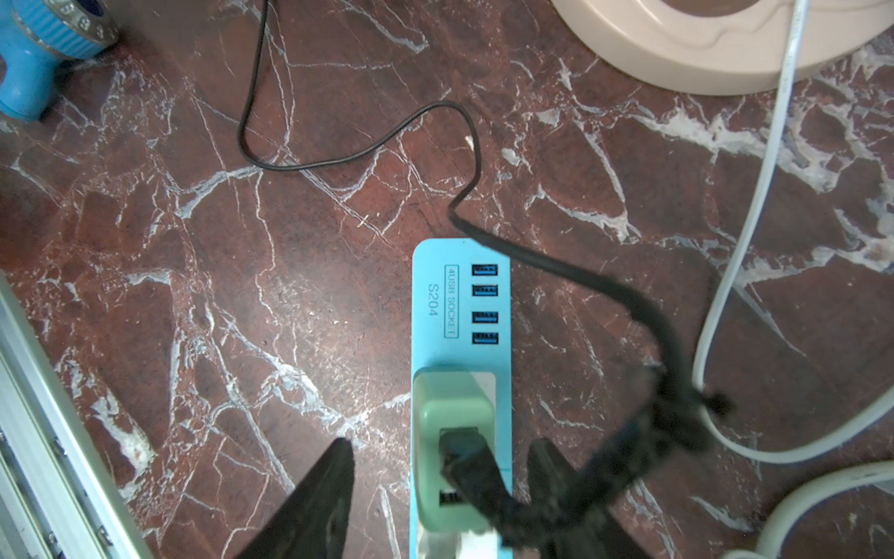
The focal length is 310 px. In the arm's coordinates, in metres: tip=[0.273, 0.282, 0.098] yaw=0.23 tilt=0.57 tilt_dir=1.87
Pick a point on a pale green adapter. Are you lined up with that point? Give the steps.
Pale green adapter: pixel (456, 402)
Spot straight below the gripper: (442, 436)
Gap right in the picture ~ 0.004 m
Gap up in the picture ~ 0.010 m
Picture right, in the arm's axes = (cos(yaw), sin(yaw)) = (cos(0.23), sin(0.23)) = (0.974, 0.228)
Picture up, in the arm's axes = (-sin(yaw), cos(yaw)) = (-0.228, 0.974)
Move = gap right * picture right + gap up * picture up = 0.004 * (0.974, 0.228) + 0.010 * (-0.228, 0.974) = (0.002, 0.011) m
New position = tip + move = (0.273, 0.282) + (0.002, 0.011) = (0.275, 0.293) m
Distance to move = sqrt(0.002**2 + 0.011**2) = 0.011 m
Lined up (within 0.02 m)? 0.011 < 0.02, so yes
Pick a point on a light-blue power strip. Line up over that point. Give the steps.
Light-blue power strip: pixel (460, 300)
Spot straight below the gripper: (442, 436)
Gap right in the picture ~ 0.007 m
Gap up in the picture ~ 0.046 m
Picture right, in the arm's axes = (cos(yaw), sin(yaw)) = (cos(0.23), sin(0.23)) = (0.974, 0.228)
Picture up, in the arm's axes = (-sin(yaw), cos(yaw)) = (-0.228, 0.974)
Move = gap right * picture right + gap up * picture up = 0.007 * (0.974, 0.228) + 0.046 * (-0.228, 0.974) = (-0.004, 0.046) m
New position = tip + move = (0.273, 0.282) + (-0.004, 0.046) = (0.269, 0.328) m
Distance to move = sqrt((-0.004)**2 + 0.046**2) = 0.046 m
Lined up before moving (within 0.02 m)? 0.046 >= 0.02, so no
